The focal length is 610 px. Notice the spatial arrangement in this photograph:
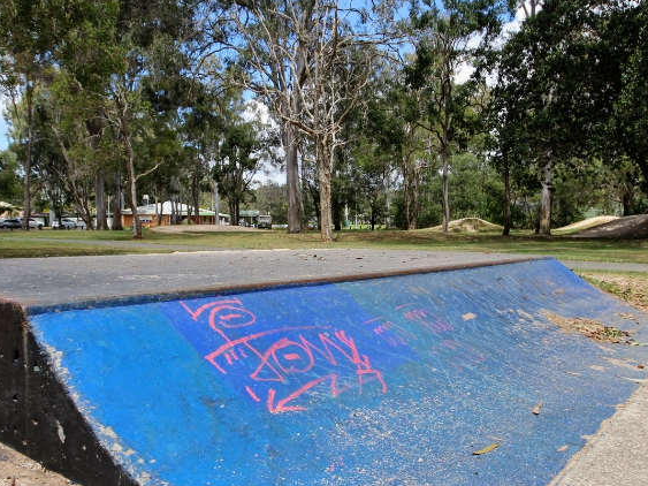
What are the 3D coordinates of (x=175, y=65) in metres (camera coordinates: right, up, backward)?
(-6.74, 8.03, -27.83)

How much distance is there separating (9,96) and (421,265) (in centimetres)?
3724

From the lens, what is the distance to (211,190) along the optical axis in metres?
70.5

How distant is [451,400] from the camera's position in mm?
3383

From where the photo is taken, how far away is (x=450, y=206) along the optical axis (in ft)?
177

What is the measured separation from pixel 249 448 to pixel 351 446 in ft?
1.58

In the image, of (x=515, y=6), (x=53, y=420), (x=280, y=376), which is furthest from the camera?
(x=515, y=6)

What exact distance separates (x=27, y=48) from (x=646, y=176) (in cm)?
2298

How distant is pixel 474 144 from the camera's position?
32518 millimetres

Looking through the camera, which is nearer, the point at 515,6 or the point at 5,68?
the point at 5,68

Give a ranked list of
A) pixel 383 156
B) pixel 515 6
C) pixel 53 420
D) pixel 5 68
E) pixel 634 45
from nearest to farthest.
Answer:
pixel 53 420 < pixel 5 68 < pixel 634 45 < pixel 515 6 < pixel 383 156

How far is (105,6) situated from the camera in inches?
598

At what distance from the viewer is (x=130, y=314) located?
2.86m

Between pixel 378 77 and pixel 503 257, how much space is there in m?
23.0

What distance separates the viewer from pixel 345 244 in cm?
1983

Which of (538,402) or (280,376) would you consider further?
(538,402)

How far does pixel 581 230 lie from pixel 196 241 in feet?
64.1

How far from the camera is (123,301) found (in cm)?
294

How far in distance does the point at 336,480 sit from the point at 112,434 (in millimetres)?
873

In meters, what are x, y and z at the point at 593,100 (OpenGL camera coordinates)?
(9.74, 5.11, -22.22)

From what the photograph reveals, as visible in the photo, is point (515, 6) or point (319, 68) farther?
point (515, 6)

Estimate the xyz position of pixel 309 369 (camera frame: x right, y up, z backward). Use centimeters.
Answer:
(-8, -67, -318)

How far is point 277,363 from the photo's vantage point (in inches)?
122
